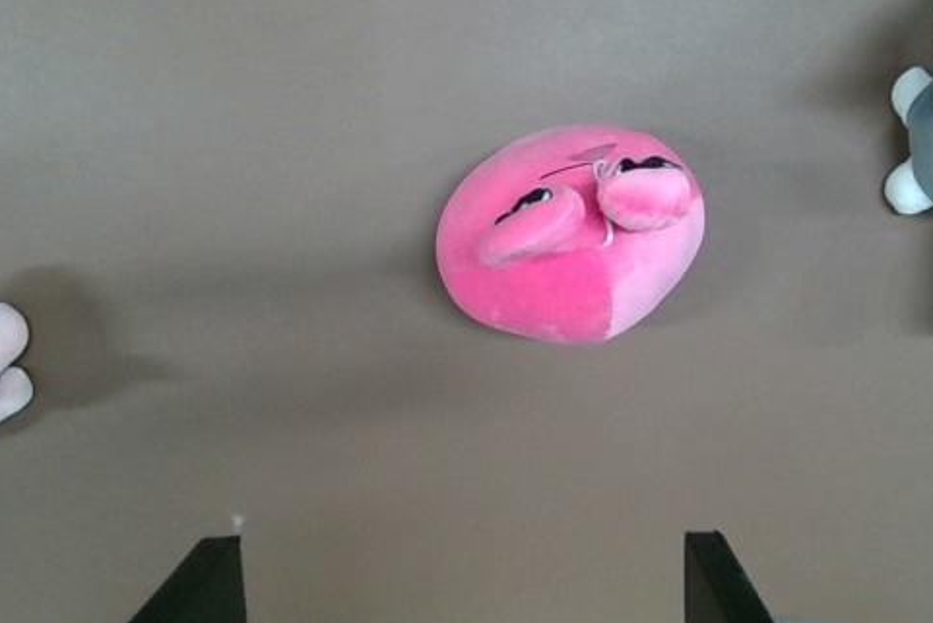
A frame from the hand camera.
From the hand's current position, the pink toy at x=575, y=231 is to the right.
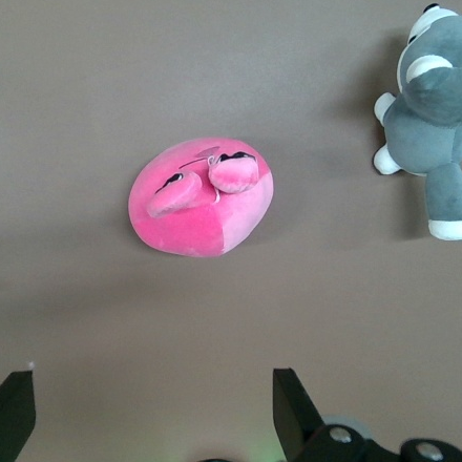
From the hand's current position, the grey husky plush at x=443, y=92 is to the right.
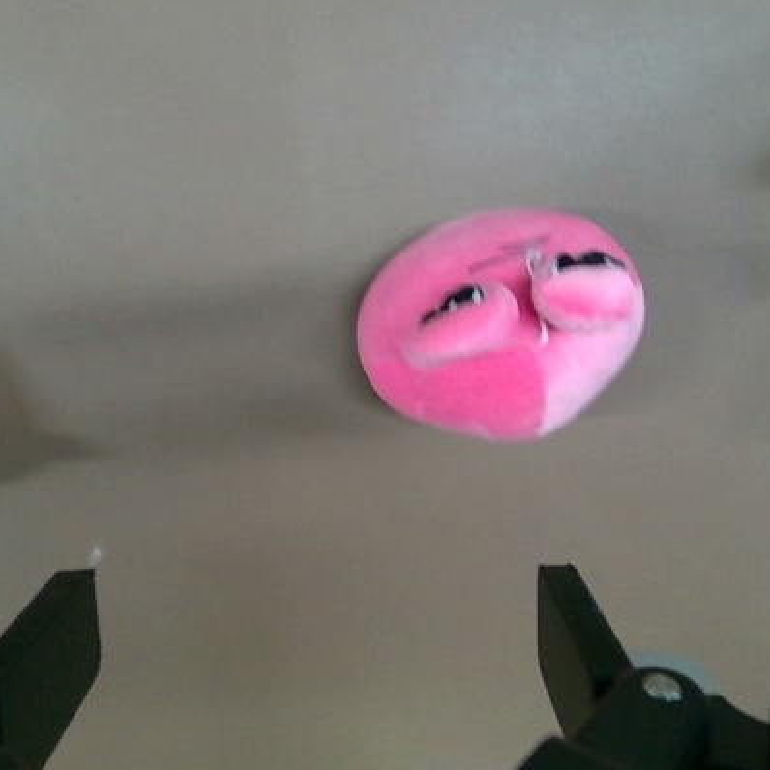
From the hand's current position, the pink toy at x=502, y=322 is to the right.
